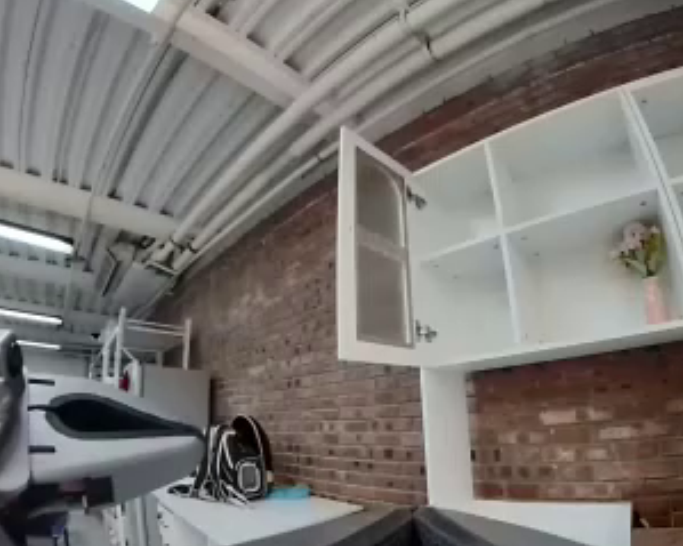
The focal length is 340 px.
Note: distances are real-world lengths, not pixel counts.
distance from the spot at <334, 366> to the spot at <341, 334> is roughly 1.0m
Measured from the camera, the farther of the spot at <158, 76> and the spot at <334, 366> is the spot at <158, 76>.
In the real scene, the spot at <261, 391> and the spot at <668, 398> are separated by 2.1m, point to point.
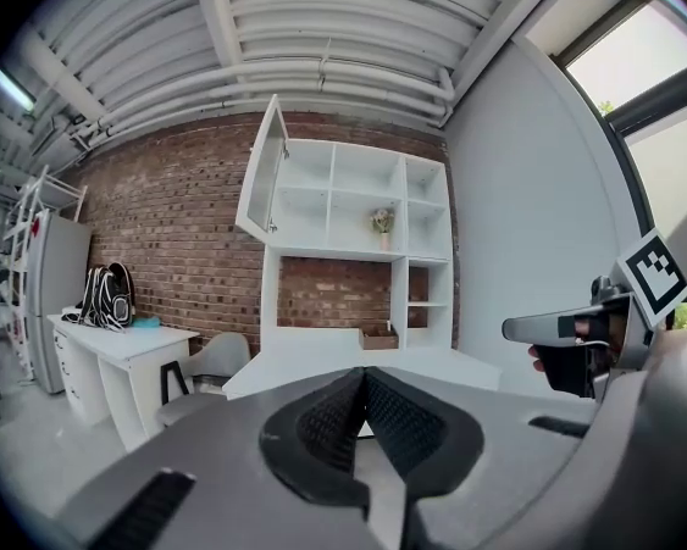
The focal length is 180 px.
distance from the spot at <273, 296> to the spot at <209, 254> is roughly 0.6m
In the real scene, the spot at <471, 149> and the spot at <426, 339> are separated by 1.5m, point to point.
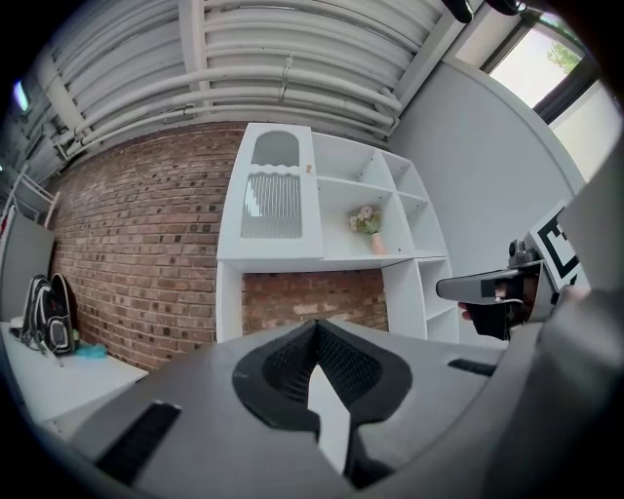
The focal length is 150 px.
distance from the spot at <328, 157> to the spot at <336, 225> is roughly 0.4m
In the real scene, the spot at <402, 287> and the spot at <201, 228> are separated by 1.0m, point to point.
